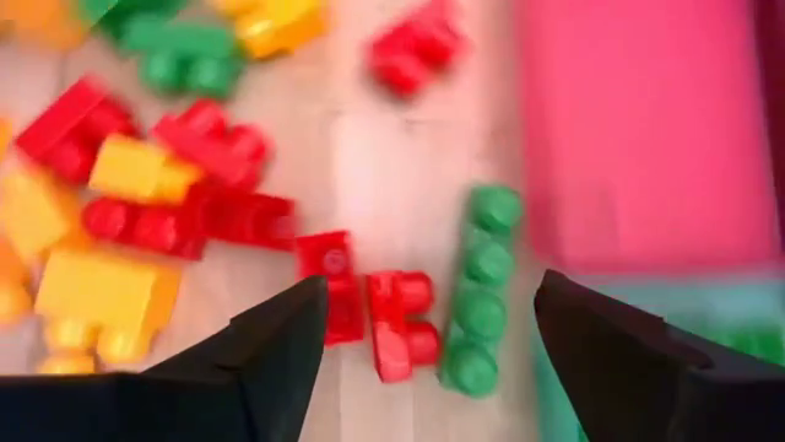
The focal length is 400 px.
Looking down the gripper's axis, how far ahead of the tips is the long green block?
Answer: approximately 10.9 centimetres
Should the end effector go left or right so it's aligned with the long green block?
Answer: right
